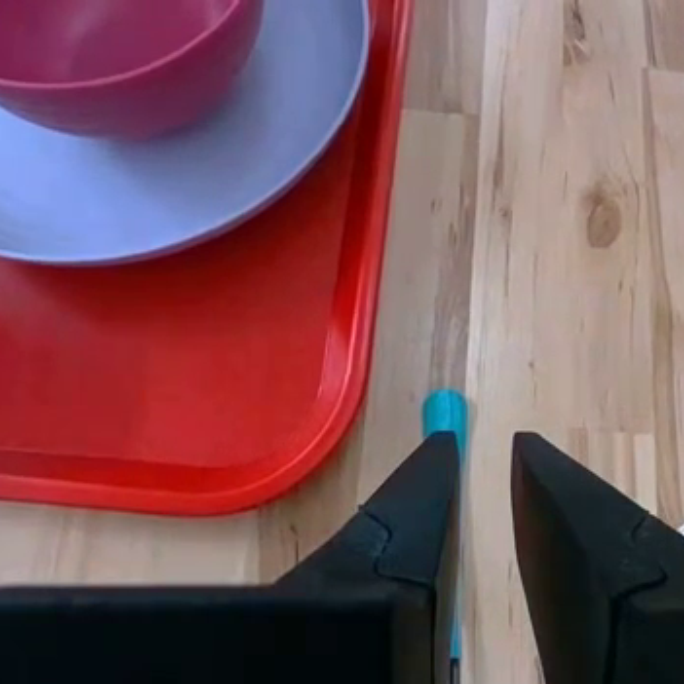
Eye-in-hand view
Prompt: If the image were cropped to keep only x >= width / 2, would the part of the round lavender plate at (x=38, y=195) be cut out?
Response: yes

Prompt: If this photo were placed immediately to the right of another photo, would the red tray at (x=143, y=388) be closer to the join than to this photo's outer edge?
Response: yes

